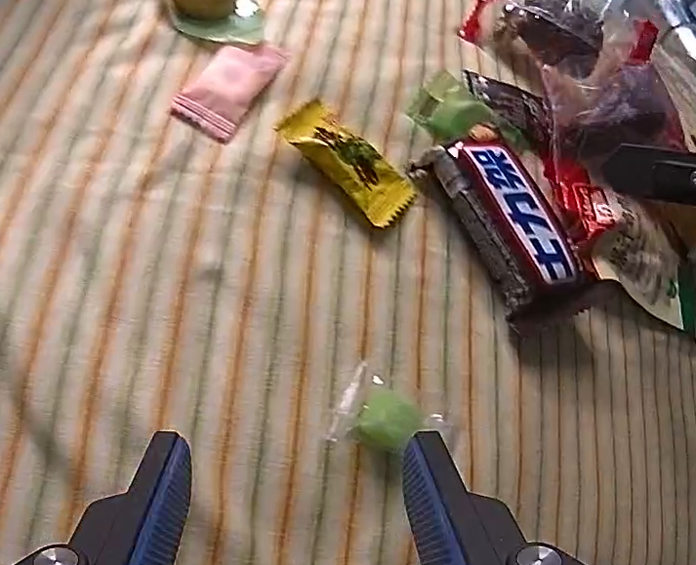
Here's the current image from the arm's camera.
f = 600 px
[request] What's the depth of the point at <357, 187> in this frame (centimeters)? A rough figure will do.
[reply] 19 cm
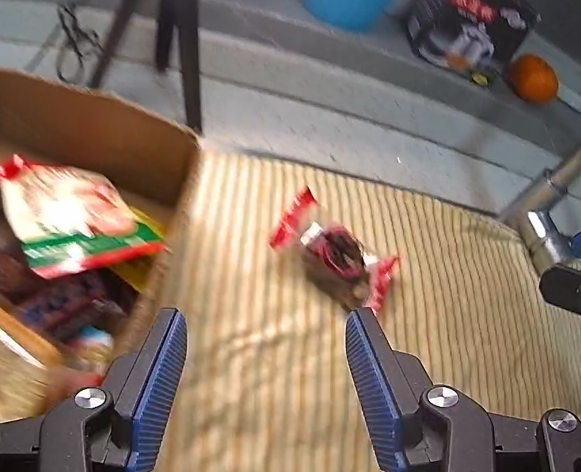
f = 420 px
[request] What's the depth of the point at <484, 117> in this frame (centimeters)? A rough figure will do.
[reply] 46 cm
